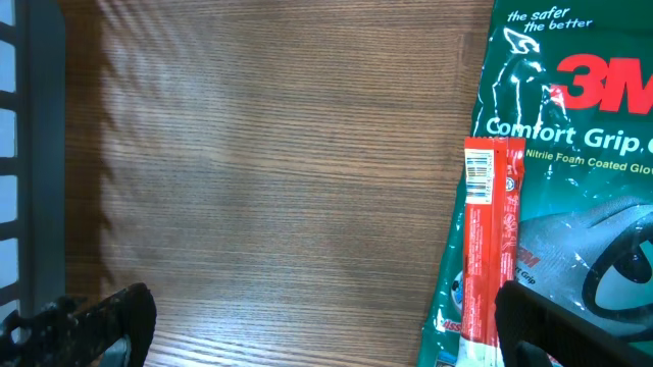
For this frame, decide whether the end effector is aligned with the barcode strip at (480,157) to within 5 cm. Answer in JSON.

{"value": false}

fingertips—the green glove pack at (565,88) distance (cm)? Answer in JSON.

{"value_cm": 18.1}

How far forward is the barcode strip at (480,157), measured from the fingertips along where the gripper points (cm)? Answer in JSON.

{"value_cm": 11.0}

